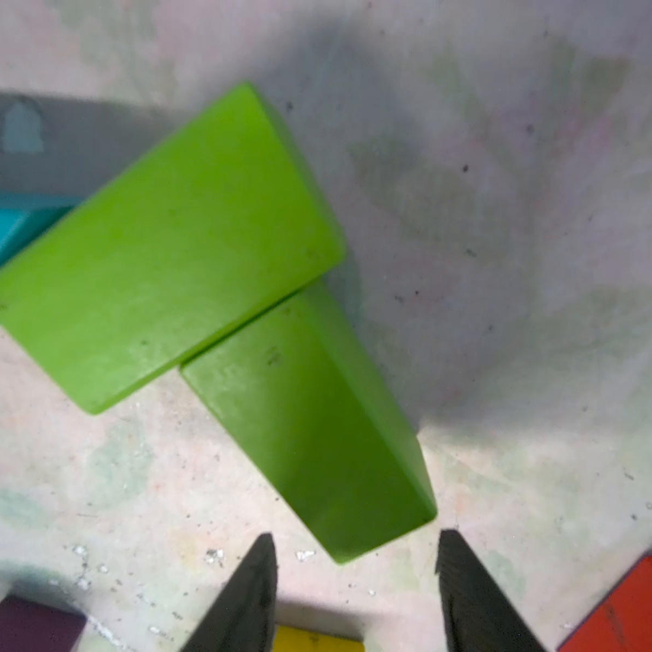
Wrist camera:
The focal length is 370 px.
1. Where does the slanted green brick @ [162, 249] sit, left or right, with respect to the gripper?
left
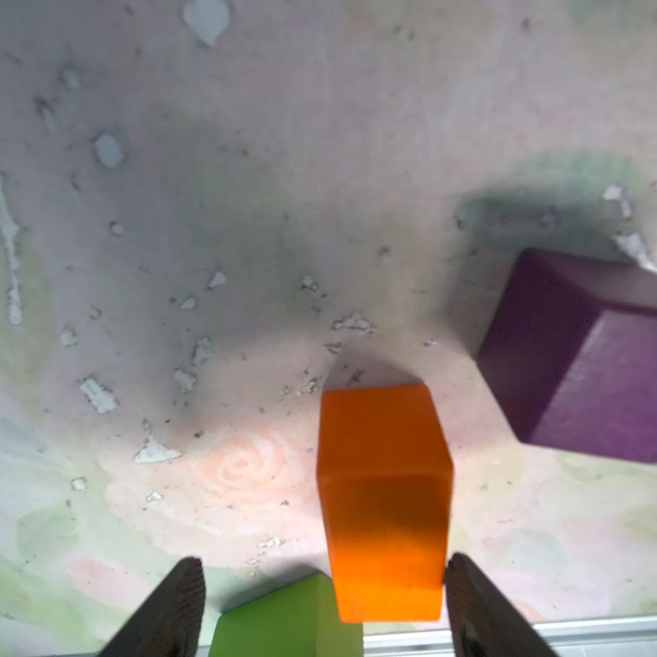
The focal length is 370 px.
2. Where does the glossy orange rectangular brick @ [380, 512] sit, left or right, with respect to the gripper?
right
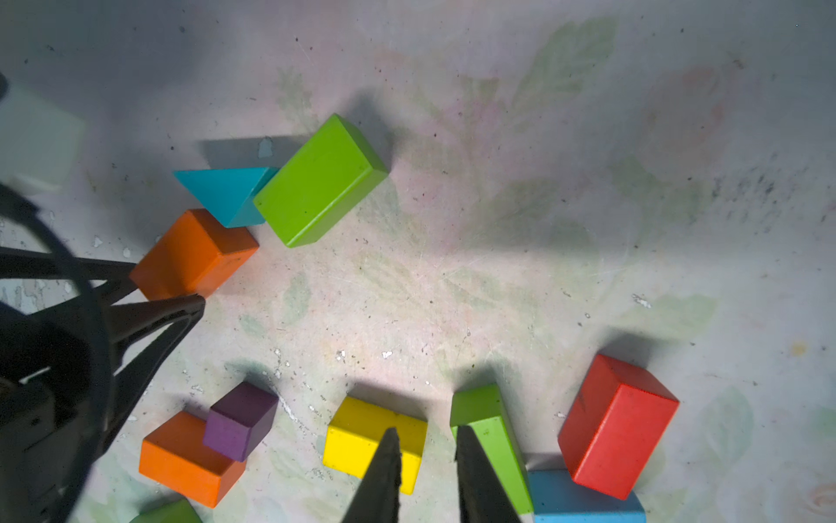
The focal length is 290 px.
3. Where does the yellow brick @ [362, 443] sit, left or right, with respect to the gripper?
left
